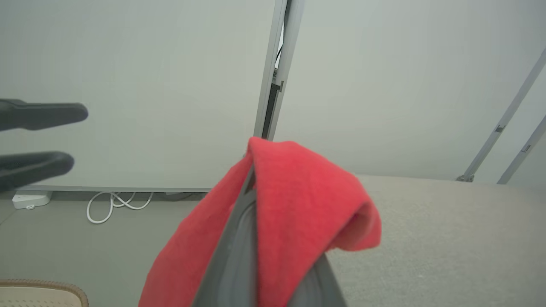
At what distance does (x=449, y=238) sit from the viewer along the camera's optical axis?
32.2cm

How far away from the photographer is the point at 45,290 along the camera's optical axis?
0.348m

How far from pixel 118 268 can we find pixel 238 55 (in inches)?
26.53

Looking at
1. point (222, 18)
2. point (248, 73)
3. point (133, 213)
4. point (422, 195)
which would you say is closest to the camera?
point (422, 195)

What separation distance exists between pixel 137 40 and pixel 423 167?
4.040 feet

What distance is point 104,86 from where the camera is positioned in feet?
1.808

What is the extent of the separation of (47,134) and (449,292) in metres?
0.945

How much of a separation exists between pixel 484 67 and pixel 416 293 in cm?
100.4

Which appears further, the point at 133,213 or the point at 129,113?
the point at 133,213

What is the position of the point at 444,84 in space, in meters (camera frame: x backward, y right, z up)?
(-0.781, 0.667, 0.259)

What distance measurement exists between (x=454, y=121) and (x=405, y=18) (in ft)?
1.777

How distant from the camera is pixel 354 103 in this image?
2.433ft

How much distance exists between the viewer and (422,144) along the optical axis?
91.2cm

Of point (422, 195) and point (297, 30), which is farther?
point (297, 30)

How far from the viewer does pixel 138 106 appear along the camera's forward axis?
595 mm

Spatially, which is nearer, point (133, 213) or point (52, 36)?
point (52, 36)

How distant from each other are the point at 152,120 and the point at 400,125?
0.903 metres

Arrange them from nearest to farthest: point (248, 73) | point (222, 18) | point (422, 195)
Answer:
point (422, 195) < point (222, 18) < point (248, 73)

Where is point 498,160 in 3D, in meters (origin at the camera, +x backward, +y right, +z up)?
(-0.981, 1.132, -0.044)

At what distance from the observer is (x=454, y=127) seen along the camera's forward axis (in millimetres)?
902

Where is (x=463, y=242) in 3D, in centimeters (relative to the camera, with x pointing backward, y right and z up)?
(-31.8, 30.8, -14.7)

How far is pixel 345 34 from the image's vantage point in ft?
2.041

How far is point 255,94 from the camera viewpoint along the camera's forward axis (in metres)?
0.655
